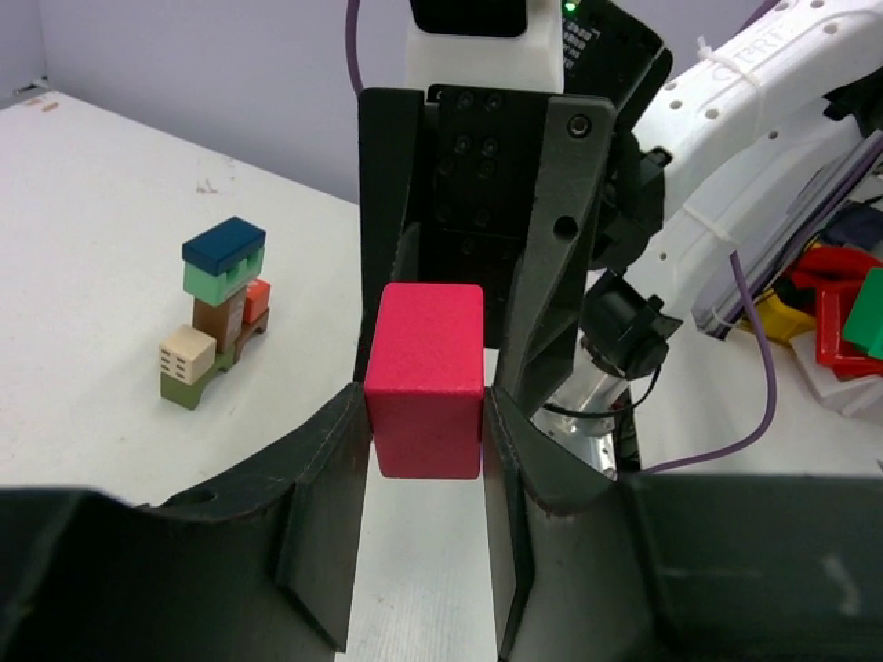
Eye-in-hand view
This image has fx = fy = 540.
| the red block at (424, 382) aperture needed | 3 cm |
| the green block at (210, 288) or the red block at (424, 382) in front | the red block |
| the green block at (210, 288) ↔ the red block at (424, 382) distance | 30 cm |
| the red block at (424, 382) long side | 6 cm |
